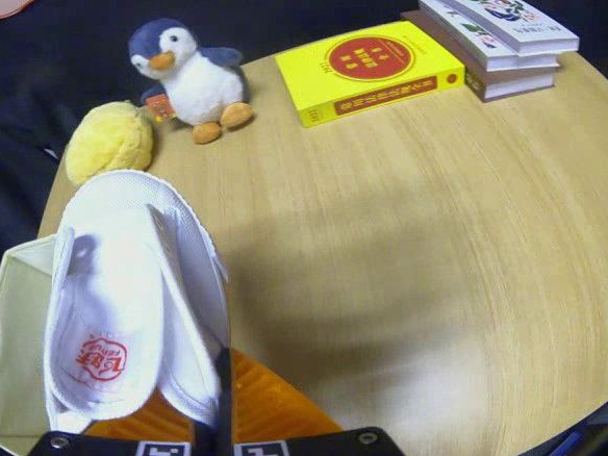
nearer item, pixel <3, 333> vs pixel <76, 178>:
pixel <3, 333>
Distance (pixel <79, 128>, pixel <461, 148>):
22.2 in
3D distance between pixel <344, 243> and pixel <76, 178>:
16.6 in
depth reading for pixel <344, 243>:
14.9 in
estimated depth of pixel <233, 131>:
20.0 in
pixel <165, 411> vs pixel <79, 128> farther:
pixel <79, 128>
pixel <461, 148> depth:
15.6 in
